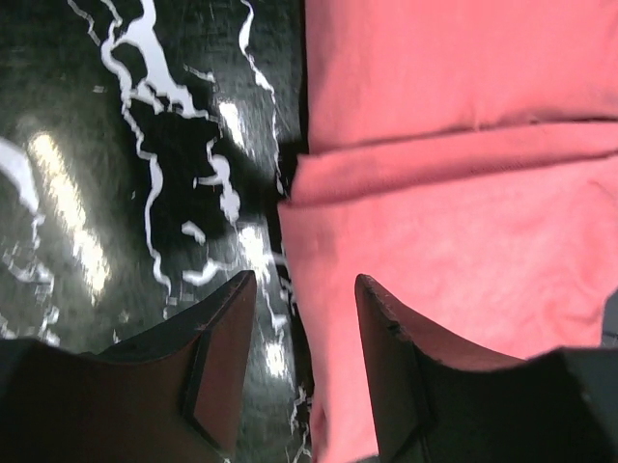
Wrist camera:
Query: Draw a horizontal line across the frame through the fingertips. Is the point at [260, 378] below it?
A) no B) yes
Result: B)
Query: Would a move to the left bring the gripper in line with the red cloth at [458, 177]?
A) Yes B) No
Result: B)
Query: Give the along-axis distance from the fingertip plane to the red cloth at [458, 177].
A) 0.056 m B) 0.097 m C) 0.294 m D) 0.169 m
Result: A)
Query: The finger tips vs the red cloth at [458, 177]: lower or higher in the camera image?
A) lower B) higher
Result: A)
